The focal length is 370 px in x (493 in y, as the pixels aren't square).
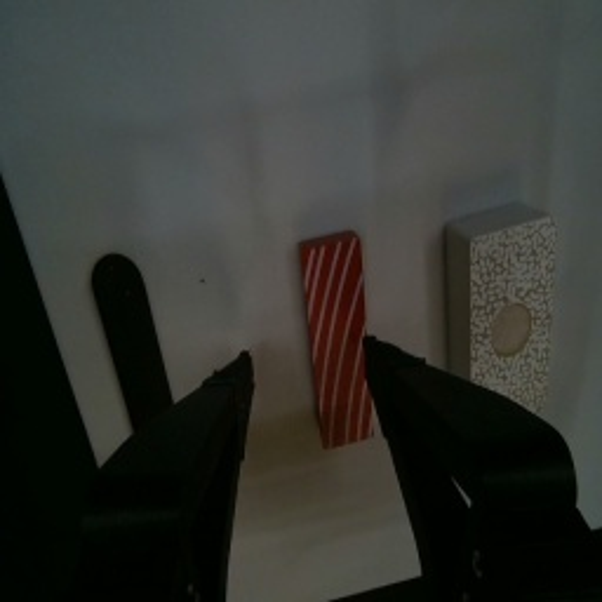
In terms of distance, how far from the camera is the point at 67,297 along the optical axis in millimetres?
173

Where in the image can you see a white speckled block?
(504, 295)

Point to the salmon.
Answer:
(335, 337)
